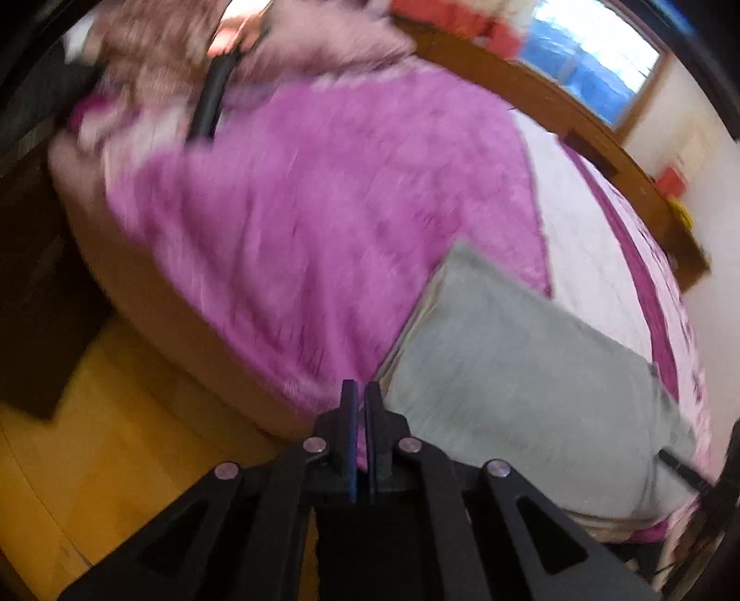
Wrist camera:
**Camera-to-spot at pixel (451, 128) range?
[A] 11.4 in
[B] 16.1 in**
B

**From the camera's point of view, which is nearer: the spot at pixel (342, 71) or the spot at pixel (176, 296)?
[A] the spot at pixel (342, 71)
[B] the spot at pixel (176, 296)**
B

**Which sits further from the lens, the spot at pixel (522, 440) or the spot at pixel (220, 112)?
[A] the spot at pixel (522, 440)
[B] the spot at pixel (220, 112)**
B

**How far are the spot at pixel (157, 242) and the spot at pixel (423, 284) from each other?
[A] 7.6 in
[B] 12.8 in**
A

